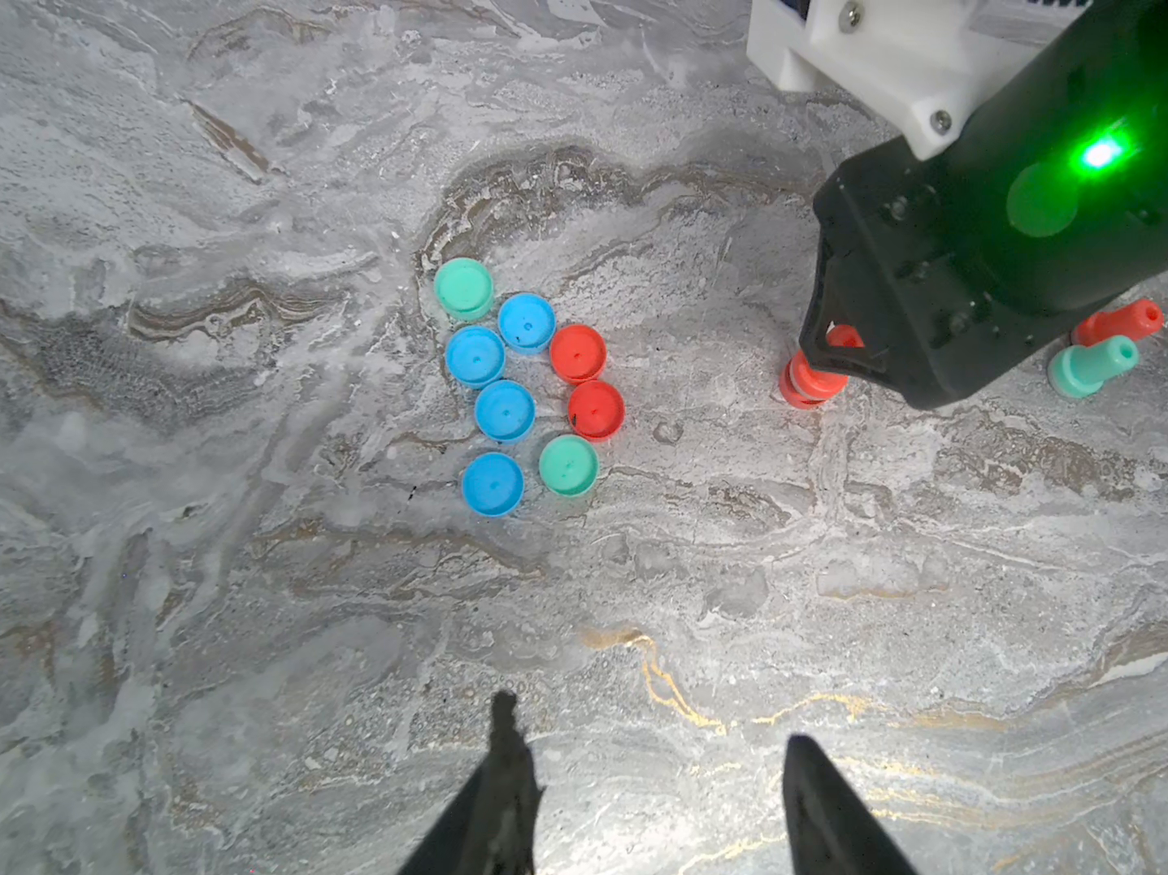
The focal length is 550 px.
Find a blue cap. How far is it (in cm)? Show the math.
Pixel: (526, 319)
Opposite edges: (527, 293), (527, 353)
Span in pixels = 353 − 293 = 60 px
True span ≈ 2.7 cm
Distance = focal length × true span ÷ span in pixels = 550 × 2.7 ÷ 60 = 24.8 cm
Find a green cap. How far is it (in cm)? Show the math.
Pixel: (466, 292)
Opposite edges: (452, 259), (478, 318)
Span in pixels = √((478 − 452)² + (318 − 259)²) = 64 px
True span ≈ 2.9 cm
Distance = focal length × true span ÷ span in pixels = 550 × 2.9 ÷ 64 = 24.9 cm
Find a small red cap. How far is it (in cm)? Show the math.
Pixel: (597, 408)
Opposite edges: (575, 389), (617, 431)
Span in pixels = √((617 − 575)² + (431 − 389)²) = 59 px
True span ≈ 2.6 cm
Distance = focal length × true span ÷ span in pixels = 550 × 2.6 ÷ 59 = 24.2 cm
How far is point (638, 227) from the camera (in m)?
0.282
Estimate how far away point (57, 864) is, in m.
0.192
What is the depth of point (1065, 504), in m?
0.288
